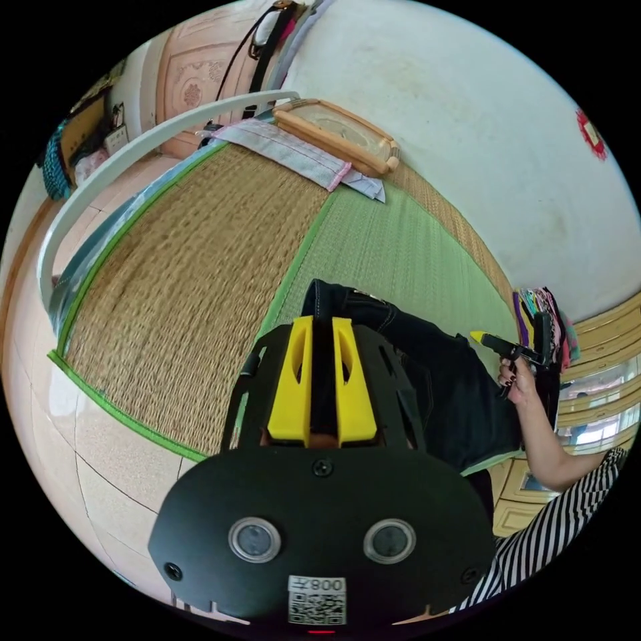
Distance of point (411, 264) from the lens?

0.497 metres

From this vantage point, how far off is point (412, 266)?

0.498 metres

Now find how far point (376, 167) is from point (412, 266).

0.353 metres

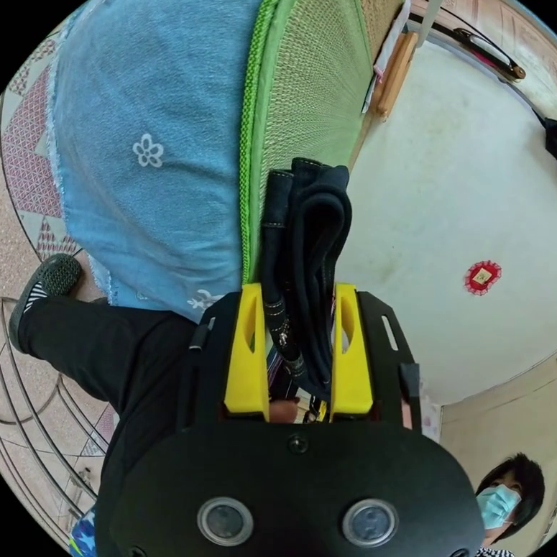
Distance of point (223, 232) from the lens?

0.330 metres

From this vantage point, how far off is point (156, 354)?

0.496 metres

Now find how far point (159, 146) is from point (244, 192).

0.136 metres

